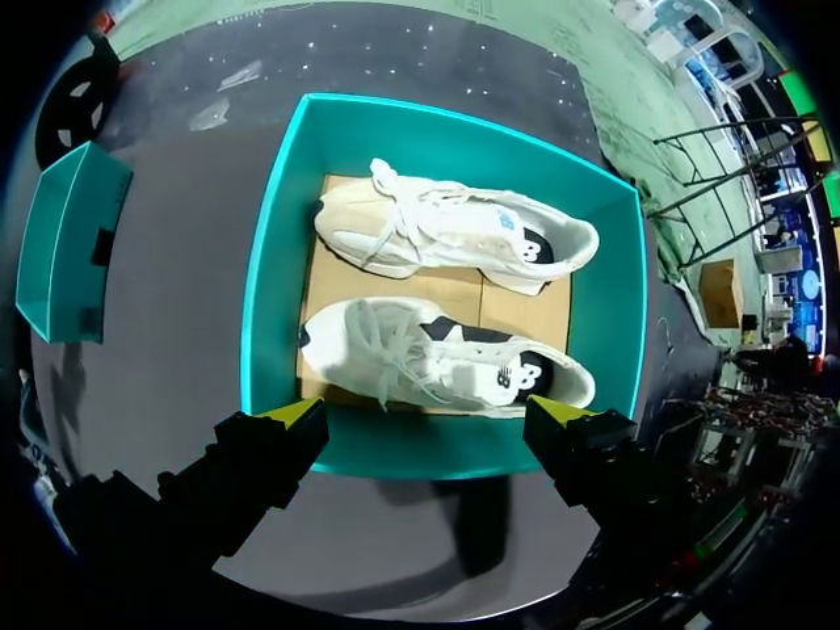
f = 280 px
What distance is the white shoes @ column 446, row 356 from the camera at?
22.6 cm
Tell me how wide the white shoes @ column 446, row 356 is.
8.5 cm
